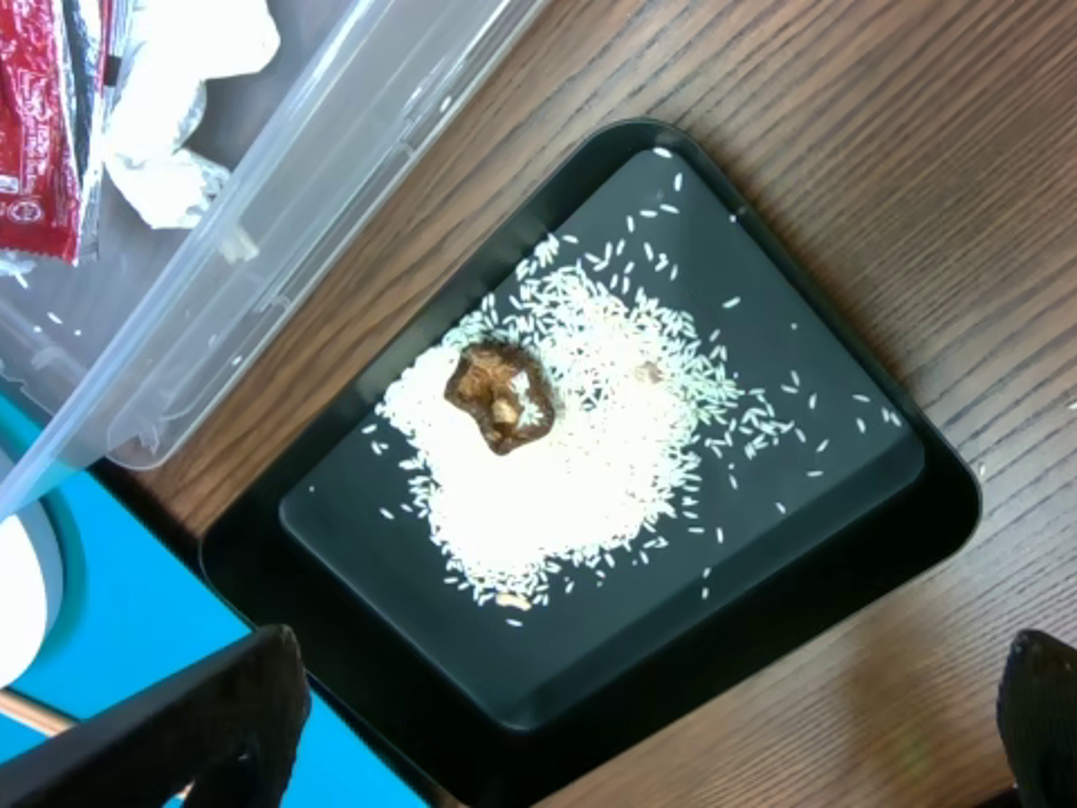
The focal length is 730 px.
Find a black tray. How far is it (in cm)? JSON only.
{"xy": [503, 732], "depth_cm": 36.1}
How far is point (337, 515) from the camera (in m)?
0.331
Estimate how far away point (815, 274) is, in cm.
26.7
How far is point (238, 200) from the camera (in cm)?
17.8
